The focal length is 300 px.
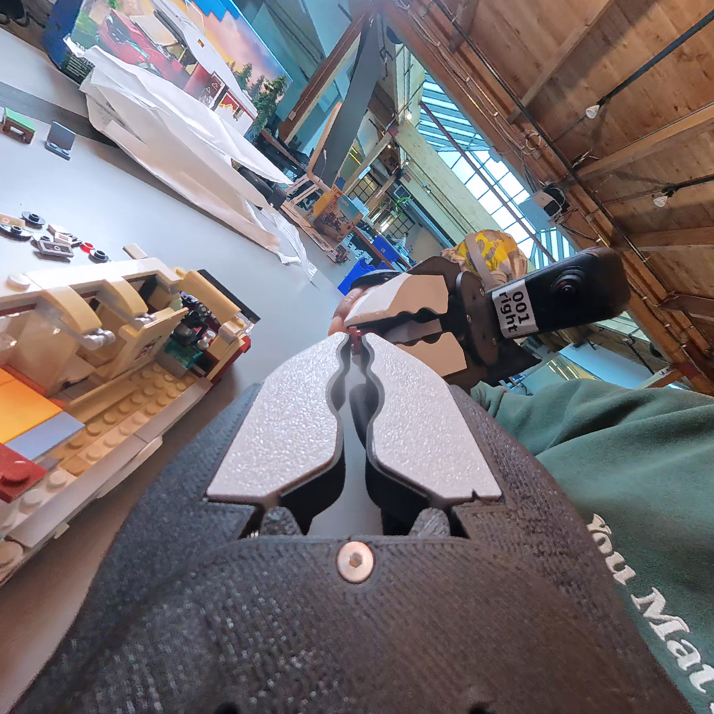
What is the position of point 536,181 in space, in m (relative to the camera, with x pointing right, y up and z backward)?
(2.541, 2.488, -4.250)

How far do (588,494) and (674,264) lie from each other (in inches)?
215.79

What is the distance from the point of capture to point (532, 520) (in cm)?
6.0

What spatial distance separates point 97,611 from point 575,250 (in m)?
5.844

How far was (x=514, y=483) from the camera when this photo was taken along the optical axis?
0.067m

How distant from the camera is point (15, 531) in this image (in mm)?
90

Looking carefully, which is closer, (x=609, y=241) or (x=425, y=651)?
(x=425, y=651)

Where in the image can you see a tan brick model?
(116, 328)

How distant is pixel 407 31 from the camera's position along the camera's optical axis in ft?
12.958

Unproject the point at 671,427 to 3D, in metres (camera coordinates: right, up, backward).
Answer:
(0.268, -0.060, -0.256)

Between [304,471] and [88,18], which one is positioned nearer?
[304,471]

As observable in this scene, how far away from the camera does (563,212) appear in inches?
164.28

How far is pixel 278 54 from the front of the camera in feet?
14.022

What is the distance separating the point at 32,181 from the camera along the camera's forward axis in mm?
228

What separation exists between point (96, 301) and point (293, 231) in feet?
1.936

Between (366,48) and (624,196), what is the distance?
4495mm

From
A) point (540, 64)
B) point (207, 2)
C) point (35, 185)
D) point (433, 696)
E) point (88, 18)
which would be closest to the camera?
point (433, 696)

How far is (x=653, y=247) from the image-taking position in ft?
12.041
